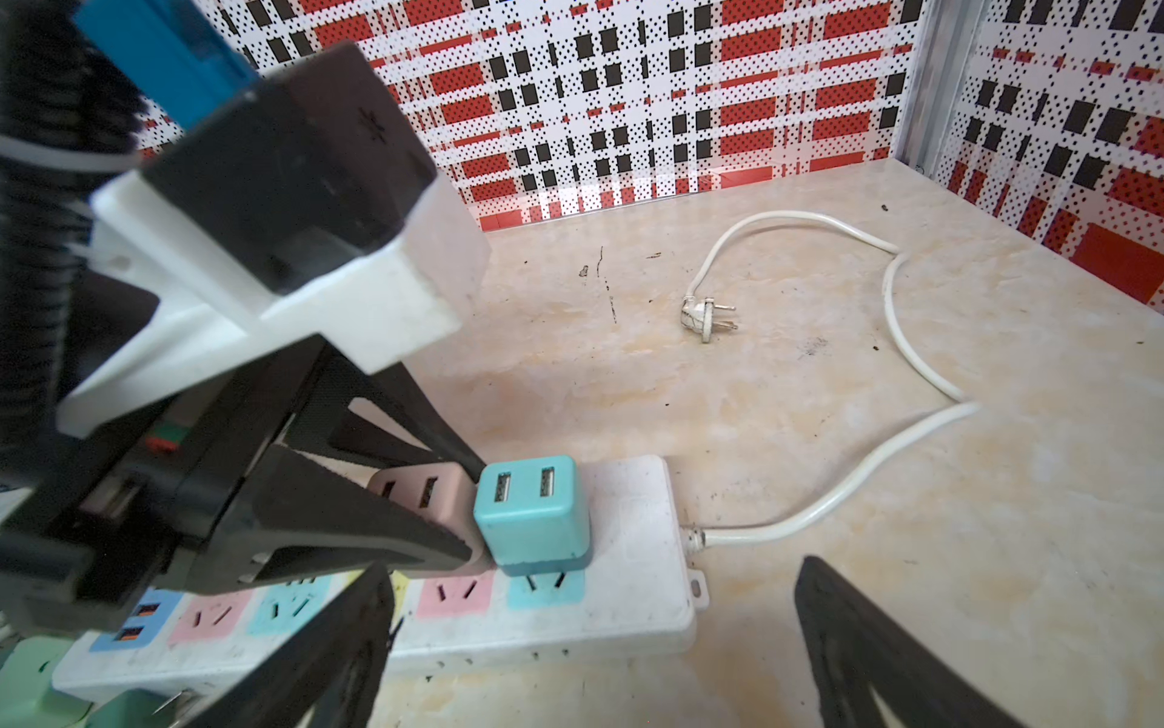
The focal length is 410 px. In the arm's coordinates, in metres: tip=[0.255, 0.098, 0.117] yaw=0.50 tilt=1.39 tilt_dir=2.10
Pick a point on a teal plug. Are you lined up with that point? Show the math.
Teal plug: pixel (531, 511)
Where the gripper would land if lowered vertically: (641, 725)
Error right in the image ≈ -0.027 m
Error up in the image ≈ 0.044 m
Image right, in the arm's axes = (cos(yaw), sin(yaw)) = (cos(0.50), sin(0.50)) = (0.878, 0.479)
Image up, in the arm's axes = (-sin(yaw), cos(yaw)) = (-0.479, 0.878)
Move = error right · image right + error up · image up = -0.027 · (0.878, 0.479) + 0.044 · (-0.479, 0.878) = (-0.045, 0.026) m
Target = tip + move = (0.255, 0.098) + (-0.045, 0.026) = (0.210, 0.124) m
Distance to move = √((-0.045)² + 0.026²) = 0.052 m
Lined up (within 0.02 m)? 0.052 ≥ 0.02, so no
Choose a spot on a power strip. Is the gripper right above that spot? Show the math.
Power strip: pixel (612, 610)
Where the gripper would land if lowered vertically: (641, 725)
Error right in the image ≈ -0.005 m
Error up in the image ≈ 0.028 m
Image right, in the arm's axes = (cos(yaw), sin(yaw)) = (cos(0.50), sin(0.50)) = (0.878, 0.479)
Image up, in the arm's axes = (-sin(yaw), cos(yaw)) = (-0.479, 0.878)
Move = error right · image right + error up · image up = -0.005 · (0.878, 0.479) + 0.028 · (-0.479, 0.878) = (-0.018, 0.022) m
Target = tip + move = (0.255, 0.098) + (-0.018, 0.022) = (0.237, 0.120) m
Distance to move = √((-0.018)² + 0.022²) = 0.028 m
Lined up (within 0.02 m)? 0.028 ≥ 0.02, so no
